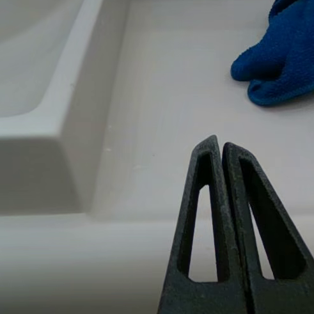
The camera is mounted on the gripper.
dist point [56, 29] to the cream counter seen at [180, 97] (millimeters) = 206
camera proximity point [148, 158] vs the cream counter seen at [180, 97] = point [148, 158]
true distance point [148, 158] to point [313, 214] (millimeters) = 107
